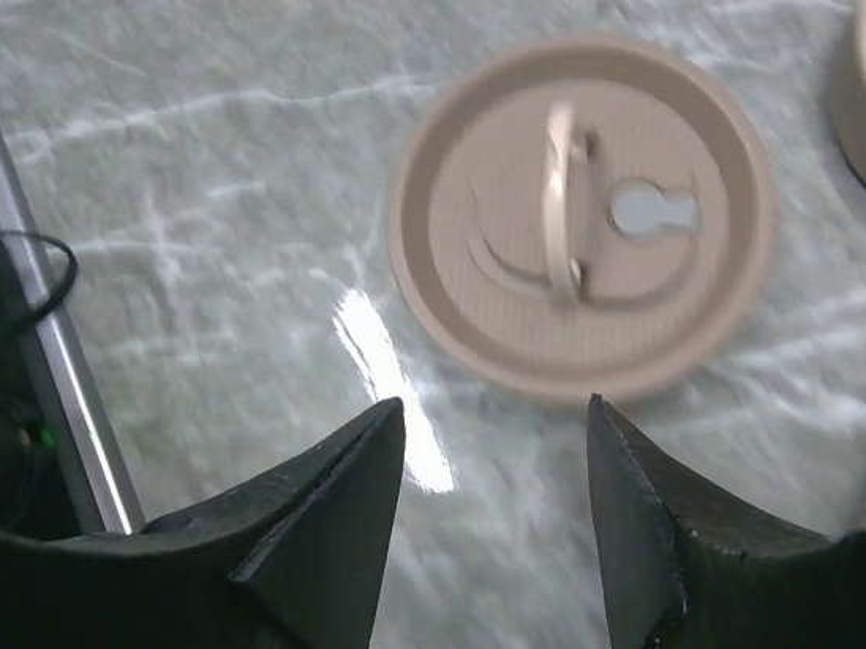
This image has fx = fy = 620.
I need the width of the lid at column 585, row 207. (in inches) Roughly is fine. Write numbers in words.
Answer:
four inches
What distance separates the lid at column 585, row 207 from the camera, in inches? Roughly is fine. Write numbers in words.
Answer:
seven inches
